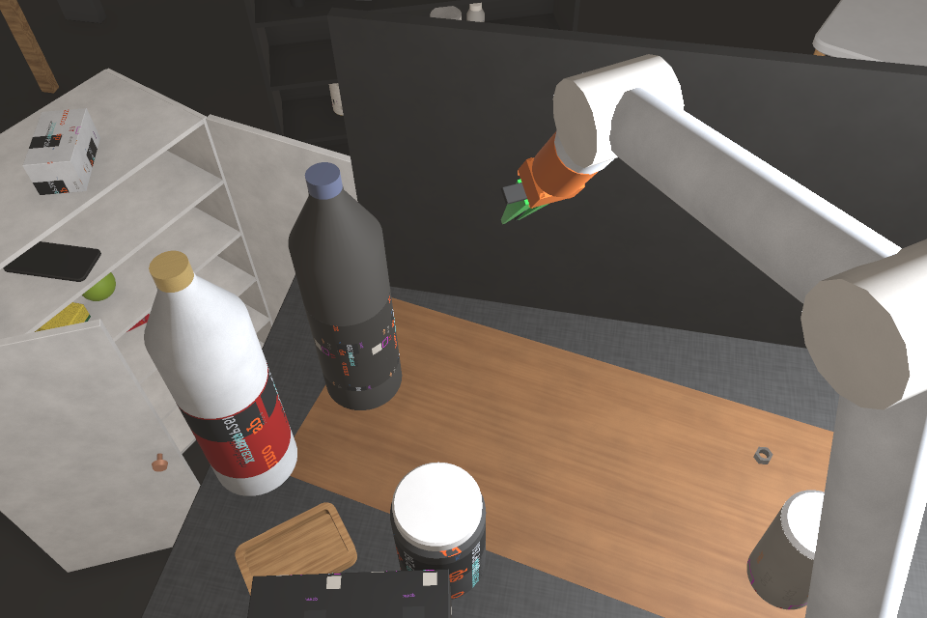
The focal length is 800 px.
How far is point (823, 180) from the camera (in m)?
1.07
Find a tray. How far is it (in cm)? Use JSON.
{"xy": [299, 547], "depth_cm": 79.4}
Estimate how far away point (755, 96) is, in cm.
99.3
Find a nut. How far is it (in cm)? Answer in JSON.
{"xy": [760, 458], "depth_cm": 84.0}
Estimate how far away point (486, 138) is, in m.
1.13
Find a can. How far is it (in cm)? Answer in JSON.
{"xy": [787, 552], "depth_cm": 68.0}
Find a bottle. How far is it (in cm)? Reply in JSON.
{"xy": [218, 378], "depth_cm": 67.1}
